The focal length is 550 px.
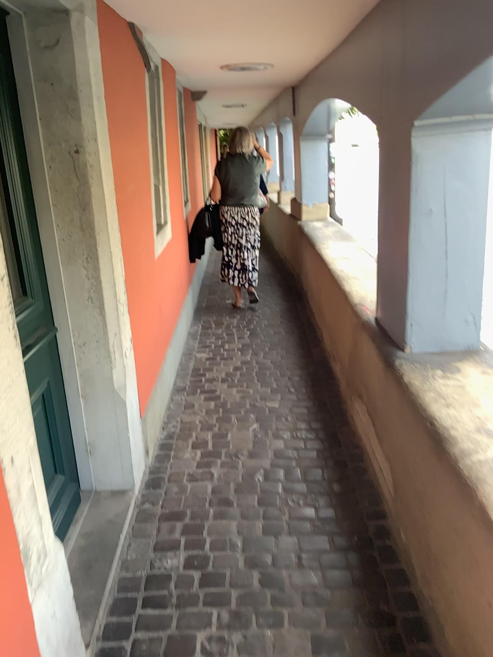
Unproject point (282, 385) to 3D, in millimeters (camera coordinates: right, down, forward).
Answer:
(241, 415, 3562)

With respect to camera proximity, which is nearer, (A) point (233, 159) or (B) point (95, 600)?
(B) point (95, 600)

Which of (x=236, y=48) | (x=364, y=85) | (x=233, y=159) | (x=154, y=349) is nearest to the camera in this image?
(x=364, y=85)

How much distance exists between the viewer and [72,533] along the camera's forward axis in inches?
82.2

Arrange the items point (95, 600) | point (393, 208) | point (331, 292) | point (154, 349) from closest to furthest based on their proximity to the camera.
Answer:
point (95, 600), point (393, 208), point (154, 349), point (331, 292)

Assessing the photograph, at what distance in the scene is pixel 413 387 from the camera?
1.92m

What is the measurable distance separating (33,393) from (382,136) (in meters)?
1.72

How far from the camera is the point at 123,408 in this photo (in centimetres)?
228

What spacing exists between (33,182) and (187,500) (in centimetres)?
144

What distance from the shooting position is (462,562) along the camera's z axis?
4.59 ft

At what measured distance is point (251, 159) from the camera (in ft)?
15.9

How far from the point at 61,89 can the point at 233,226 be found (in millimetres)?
3107

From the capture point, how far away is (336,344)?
3527 millimetres

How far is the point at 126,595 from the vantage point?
73.4 inches

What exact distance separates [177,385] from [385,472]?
1.69m

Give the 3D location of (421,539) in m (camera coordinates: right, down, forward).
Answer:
(0.57, 0.70, 1.76)

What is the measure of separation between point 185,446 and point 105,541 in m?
0.80

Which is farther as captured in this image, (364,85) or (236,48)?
(236,48)

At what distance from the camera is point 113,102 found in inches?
88.3

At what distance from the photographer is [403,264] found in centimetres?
215

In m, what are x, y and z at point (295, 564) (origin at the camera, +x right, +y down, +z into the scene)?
(0.18, 0.88, 1.98)

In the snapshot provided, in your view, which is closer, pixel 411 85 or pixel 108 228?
pixel 411 85

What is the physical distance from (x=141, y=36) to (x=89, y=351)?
156cm
